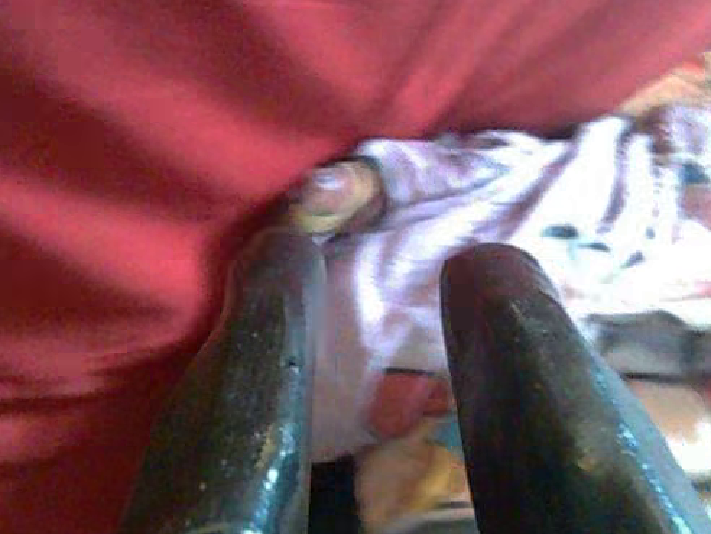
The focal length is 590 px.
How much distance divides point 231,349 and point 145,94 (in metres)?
0.144

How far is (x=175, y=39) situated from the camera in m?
0.173

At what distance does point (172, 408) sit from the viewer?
0.064m

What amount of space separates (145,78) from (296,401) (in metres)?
0.148

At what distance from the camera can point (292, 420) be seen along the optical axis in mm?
61

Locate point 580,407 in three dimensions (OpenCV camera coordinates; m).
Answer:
(0.023, 0.015, 0.063)

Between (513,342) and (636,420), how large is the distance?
1.6 cm

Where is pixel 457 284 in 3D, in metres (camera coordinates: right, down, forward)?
(0.016, 0.003, 0.096)

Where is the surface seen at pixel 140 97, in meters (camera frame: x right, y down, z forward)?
(-0.069, -0.054, 0.182)

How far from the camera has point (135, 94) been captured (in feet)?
0.591

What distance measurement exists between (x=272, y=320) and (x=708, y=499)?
39.9 centimetres

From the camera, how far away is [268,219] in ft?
1.083

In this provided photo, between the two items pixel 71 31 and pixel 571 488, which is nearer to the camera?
pixel 571 488

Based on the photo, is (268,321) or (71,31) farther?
(71,31)

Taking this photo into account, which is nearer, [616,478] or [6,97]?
[616,478]

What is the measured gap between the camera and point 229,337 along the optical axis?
69 millimetres

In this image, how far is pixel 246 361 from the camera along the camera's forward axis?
2.54 inches

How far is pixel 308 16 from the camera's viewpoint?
0.659 feet

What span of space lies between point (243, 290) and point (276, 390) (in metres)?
0.020

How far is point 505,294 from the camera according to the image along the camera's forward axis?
0.081 m

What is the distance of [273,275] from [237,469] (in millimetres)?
31
